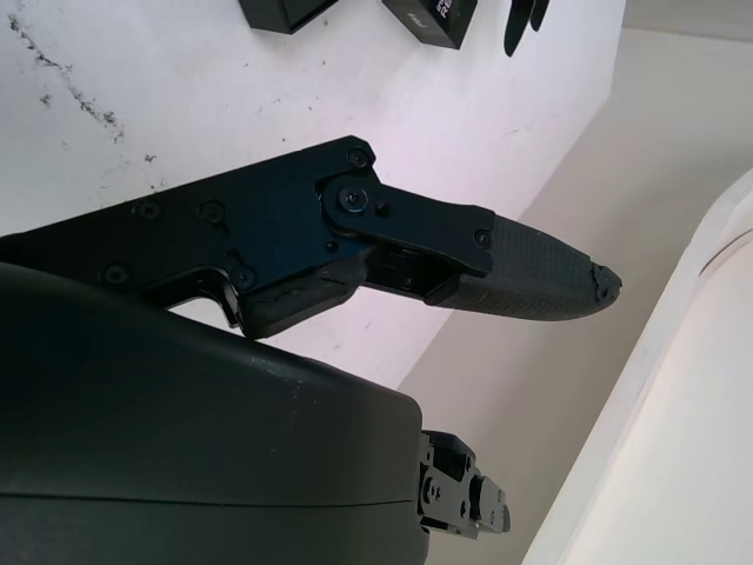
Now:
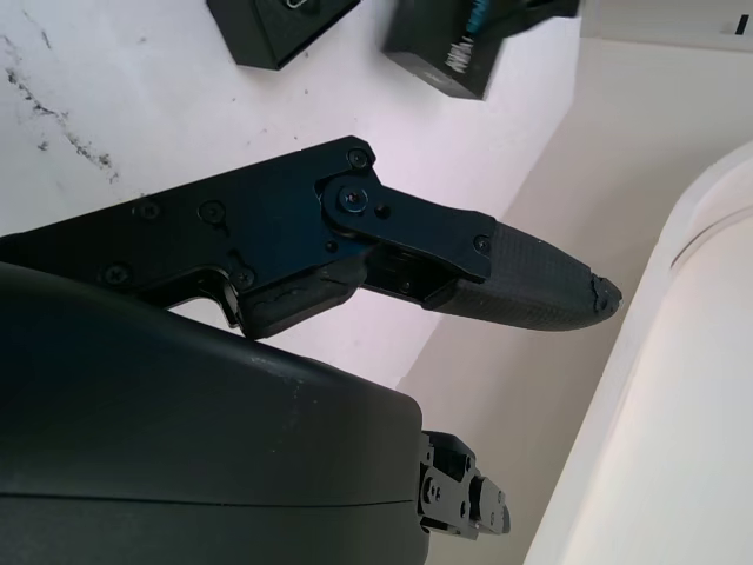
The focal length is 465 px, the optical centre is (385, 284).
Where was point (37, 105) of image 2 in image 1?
[39, 55]
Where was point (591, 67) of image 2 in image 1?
[632, 59]
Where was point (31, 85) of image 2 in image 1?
[34, 34]
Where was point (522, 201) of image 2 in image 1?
[550, 195]
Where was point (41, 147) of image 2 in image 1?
[44, 100]
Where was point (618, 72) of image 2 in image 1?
[661, 65]
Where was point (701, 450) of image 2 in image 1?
[719, 462]
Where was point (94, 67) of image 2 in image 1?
[100, 20]
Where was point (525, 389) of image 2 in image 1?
[539, 386]
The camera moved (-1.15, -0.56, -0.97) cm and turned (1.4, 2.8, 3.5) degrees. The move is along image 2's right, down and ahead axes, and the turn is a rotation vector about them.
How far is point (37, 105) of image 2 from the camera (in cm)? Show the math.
In image 1: (39, 55)
Lens distortion: small
Without the rotation = (39, 55) rotated by (-1.4, -2.8, -3.5) degrees = (-7, 83)
Shift in x = -7 - 37 = -44 px
Pixels from centre = -7 - 385 = -392 px
Depth = (focal length × move right - pixels from centre × move ahead) / shift = (465 × (-1.15) - (-392) × (-0.97)) / (-44) = (-534.75 - 380.24) / (-44) = -914.99 / (-44) = 20.8 cm
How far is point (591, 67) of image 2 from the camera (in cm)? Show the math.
In image 1: (632, 59)
Lens distortion: small
Without the rotation = (632, 59) rotated by (-1.4, -2.8, -3.5) degrees = (588, 64)
Shift in x = 588 - 591 = -3 px, too small to triangulate
Depth by eye ≈ 150.2 cm
